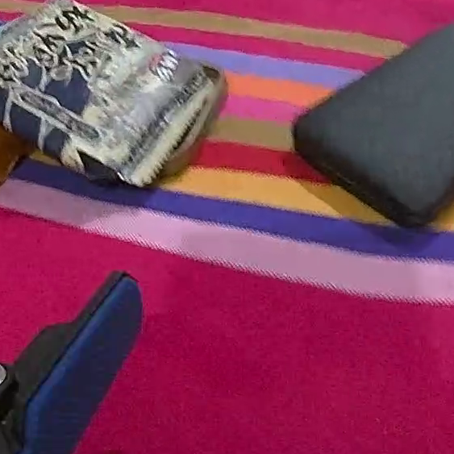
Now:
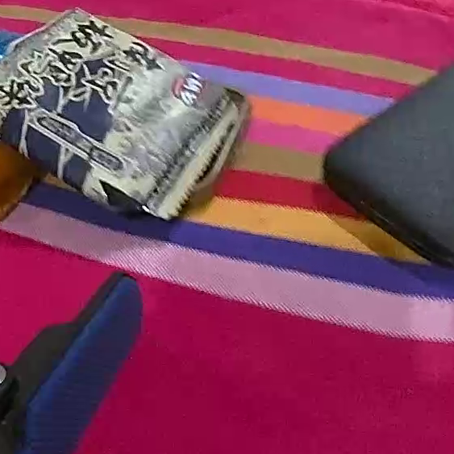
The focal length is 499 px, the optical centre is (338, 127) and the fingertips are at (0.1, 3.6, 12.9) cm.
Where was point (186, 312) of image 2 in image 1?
[163, 275]
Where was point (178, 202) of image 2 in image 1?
[152, 170]
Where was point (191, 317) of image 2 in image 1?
[168, 280]
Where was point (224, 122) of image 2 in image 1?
[199, 96]
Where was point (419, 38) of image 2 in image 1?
[392, 13]
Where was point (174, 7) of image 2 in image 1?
out of view
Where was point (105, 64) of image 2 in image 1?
[86, 44]
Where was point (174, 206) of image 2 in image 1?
[148, 174]
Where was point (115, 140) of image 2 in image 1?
[92, 113]
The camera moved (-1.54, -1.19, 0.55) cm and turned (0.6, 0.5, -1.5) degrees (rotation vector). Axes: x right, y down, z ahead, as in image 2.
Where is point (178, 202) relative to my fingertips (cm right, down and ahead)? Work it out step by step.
Same point in image 1: (152, 170)
Lens distortion: too large to triangulate
Depth by eye ≈ 19.3 cm
Right of the camera ≈ -6.5 cm
Down from the camera ≈ 3.0 cm
Offset = (right, down, depth) - fingertips = (-6.5, 3.0, 19.3) - (0.1, 3.6, 12.9) = (-6.6, -0.6, 6.4) cm
Would closing now pinch that exact spot? no
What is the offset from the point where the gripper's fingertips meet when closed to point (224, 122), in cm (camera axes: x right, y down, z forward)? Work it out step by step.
Same point in image 1: (199, 96)
Lens distortion: small
Without the rotation = (199, 96) rotated by (-0.6, -0.5, 1.5) degrees = (195, 97)
Disparity in x = 195 - 224 = -29 px
Pixels from centre = 195 - 338 = -143 px
Depth = (focal length × move right - pixels from centre × move ahead) / disparity = (499 × (-1.54) - (-143) × 0.55) / (-29) = (-768.46 - (-78.65)) / (-29) = -689.81 / (-29) = 23.8 cm
Right of the camera = (x - centre x) × depth / focal length = (224 - 338) × 23.8 / 499 = -5.4 cm
Down from the camera = (y - centre y) × depth / focal length = (122 - 127) × 23.8 / 499 = -0.2 cm
Offset = (right, down, depth) - fingertips = (-5.4, -0.2, 23.8) - (0.1, 3.6, 12.9) = (-5.5, -3.8, 10.9) cm
Would closing now pinch that exact spot? no
